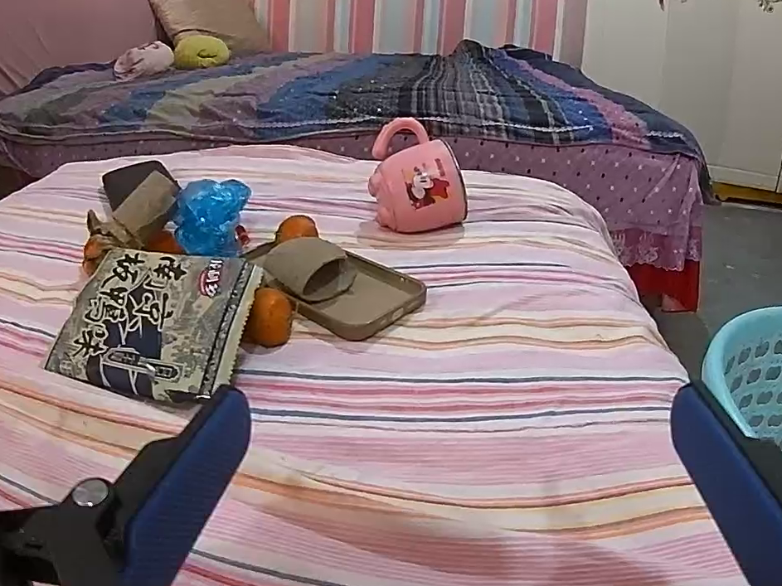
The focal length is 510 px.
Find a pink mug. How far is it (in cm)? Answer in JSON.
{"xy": [416, 187], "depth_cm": 42.7}
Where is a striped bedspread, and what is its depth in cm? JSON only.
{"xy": [458, 554], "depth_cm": 16.7}
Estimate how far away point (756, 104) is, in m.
2.249
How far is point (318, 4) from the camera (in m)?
2.740
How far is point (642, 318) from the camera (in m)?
0.338
